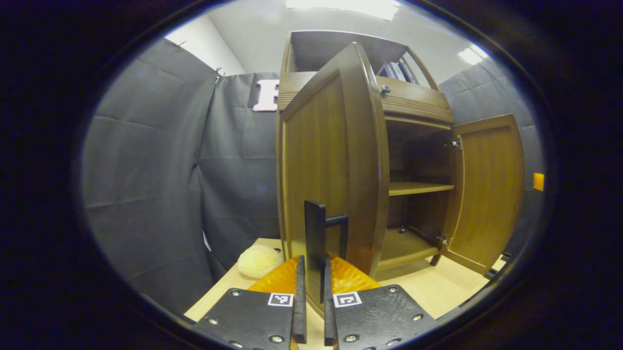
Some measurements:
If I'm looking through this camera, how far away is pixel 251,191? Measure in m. Roughly 0.229 metres.
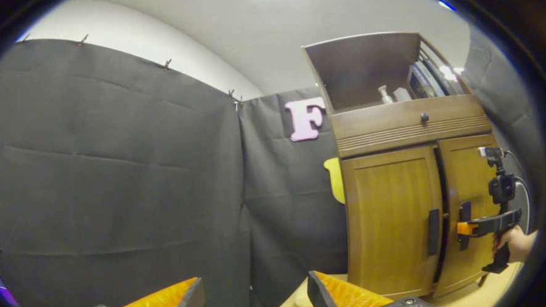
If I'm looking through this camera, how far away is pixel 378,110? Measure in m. Roughly 0.474 metres.
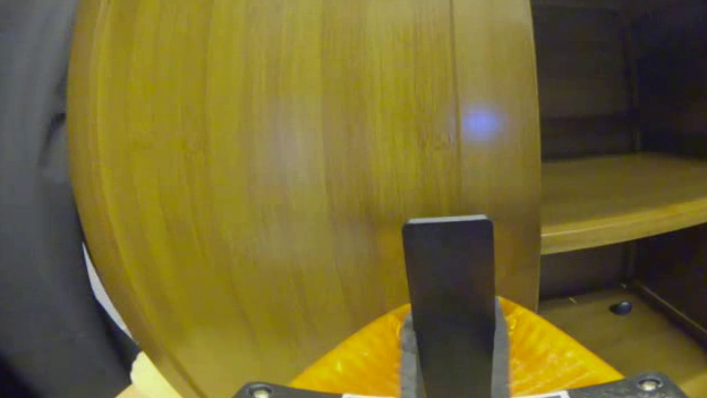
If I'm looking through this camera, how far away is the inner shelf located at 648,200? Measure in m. Roughly 0.187 metres.
